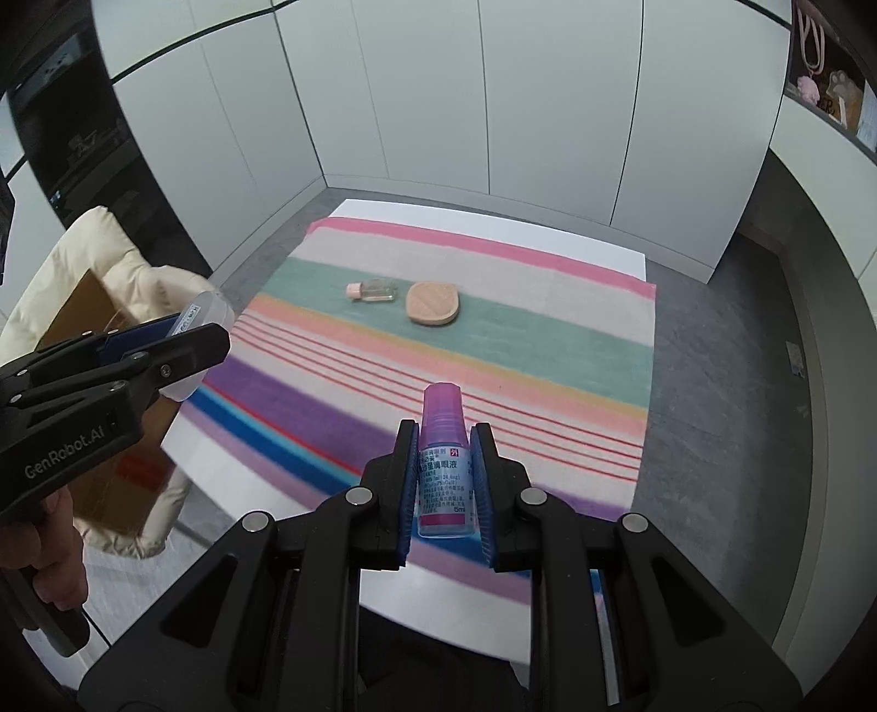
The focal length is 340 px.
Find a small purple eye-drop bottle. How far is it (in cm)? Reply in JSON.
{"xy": [445, 500], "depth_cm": 9.5}
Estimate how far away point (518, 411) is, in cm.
32.7
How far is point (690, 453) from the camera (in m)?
0.665
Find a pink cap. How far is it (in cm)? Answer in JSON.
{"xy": [443, 424], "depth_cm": 11.2}
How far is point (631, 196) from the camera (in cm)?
89.8
